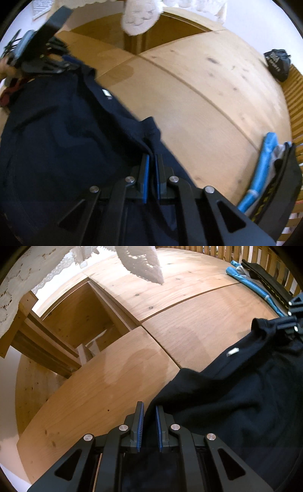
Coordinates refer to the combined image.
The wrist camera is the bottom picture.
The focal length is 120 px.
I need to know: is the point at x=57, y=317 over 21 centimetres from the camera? Yes.
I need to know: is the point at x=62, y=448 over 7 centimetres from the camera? Yes.
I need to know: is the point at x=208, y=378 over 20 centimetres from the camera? No.
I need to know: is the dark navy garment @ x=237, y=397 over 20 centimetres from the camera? No.
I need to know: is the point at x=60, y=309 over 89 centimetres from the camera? No.
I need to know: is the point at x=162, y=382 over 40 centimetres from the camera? No.
